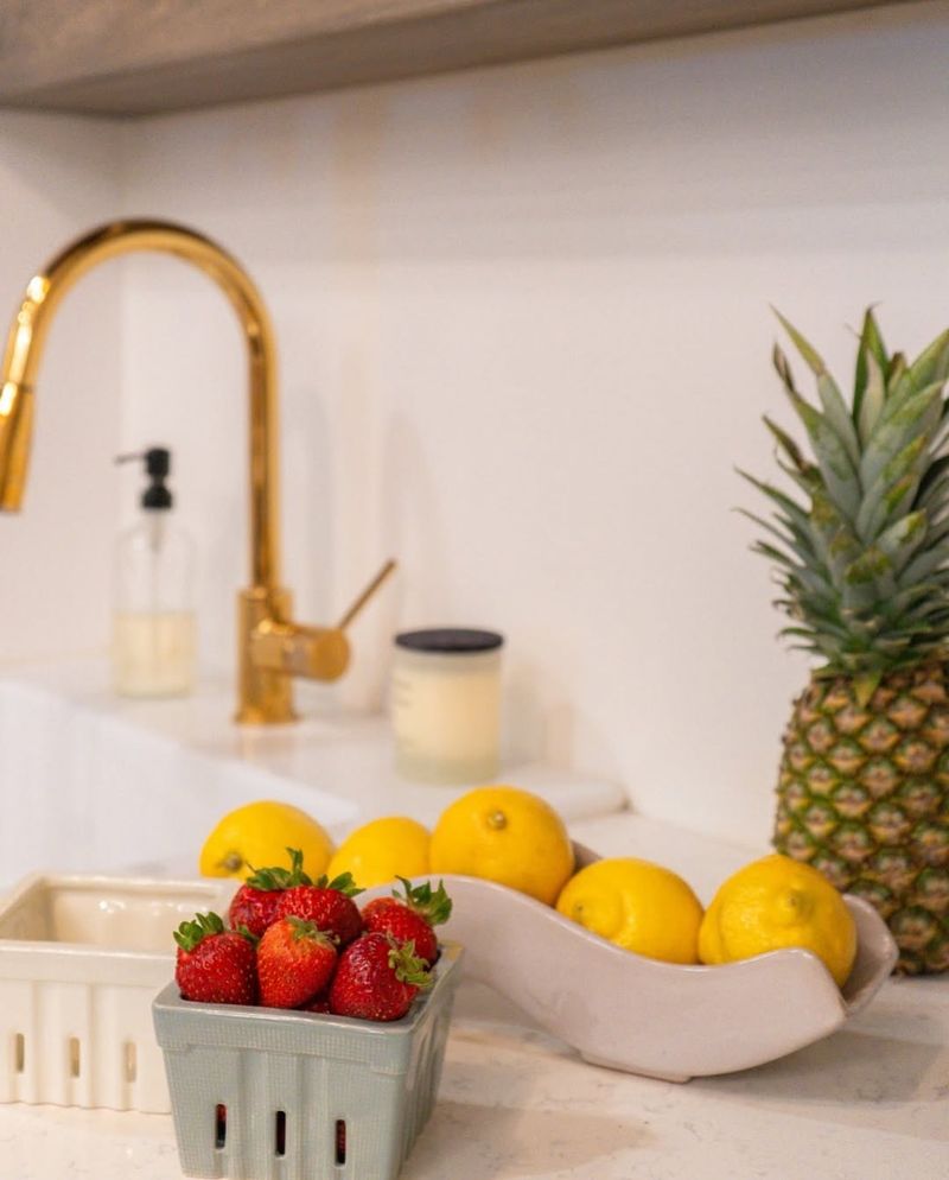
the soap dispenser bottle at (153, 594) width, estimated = 0.2 ft
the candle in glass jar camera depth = 5.5 ft
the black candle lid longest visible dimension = 0.2 ft
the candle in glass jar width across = 0.2 ft
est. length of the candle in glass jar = 0.3 ft
